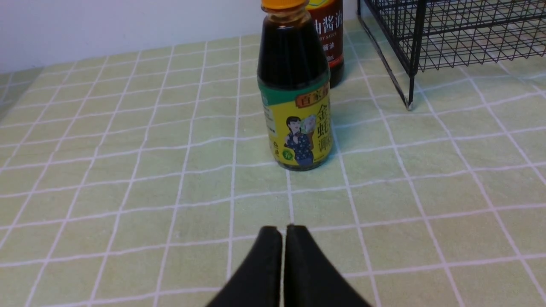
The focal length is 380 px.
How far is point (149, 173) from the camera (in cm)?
36.7
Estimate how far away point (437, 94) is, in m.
0.399
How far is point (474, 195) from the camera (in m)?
0.301
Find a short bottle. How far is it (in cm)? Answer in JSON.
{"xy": [292, 62], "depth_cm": 27.5}
